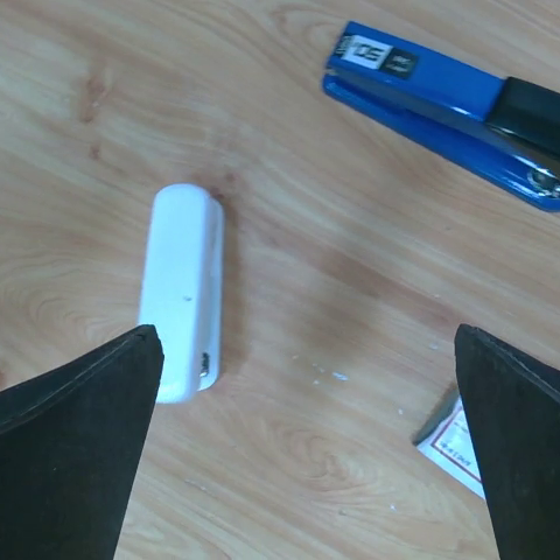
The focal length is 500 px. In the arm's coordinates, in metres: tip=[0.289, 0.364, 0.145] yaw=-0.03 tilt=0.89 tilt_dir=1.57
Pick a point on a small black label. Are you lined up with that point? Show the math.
Small black label: pixel (400, 61)
Spot straight below the gripper: (310, 313)
Error right in the picture ≈ 0.045 m
Error up in the picture ≈ 0.119 m
Picture right, in the arm's axes = (cos(yaw), sin(yaw)) = (cos(-0.03), sin(-0.03)) = (1.000, -0.030)
Picture up, in the arm's axes = (-sin(yaw), cos(yaw)) = (0.030, 1.000)
Move = error right · picture right + error up · picture up = 0.045 · (1.000, -0.030) + 0.119 · (0.030, 1.000) = (0.049, 0.118) m
New position = tip + move = (0.289, 0.364) + (0.049, 0.118) = (0.338, 0.482) m
Distance to move = √(0.049² + 0.118²) = 0.128 m
Lined up (within 0.02 m)? 0.128 ≥ 0.02, so no
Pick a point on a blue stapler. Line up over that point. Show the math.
Blue stapler: pixel (530, 139)
Spot straight below the gripper: (310, 313)
Error right in the picture ≈ 0.099 m
Error up in the picture ≈ 0.078 m
Picture right, in the arm's axes = (cos(yaw), sin(yaw)) = (cos(-0.03), sin(-0.03)) = (1.000, -0.030)
Picture up, in the arm's axes = (-sin(yaw), cos(yaw)) = (0.030, 1.000)
Move = error right · picture right + error up · picture up = 0.099 · (1.000, -0.030) + 0.078 · (0.030, 1.000) = (0.101, 0.075) m
New position = tip + move = (0.289, 0.364) + (0.101, 0.075) = (0.390, 0.439) m
Distance to move = √(0.101² + 0.075²) = 0.126 m
Lined up to begin with (within 0.02 m)? 0.126 ≥ 0.02, so no
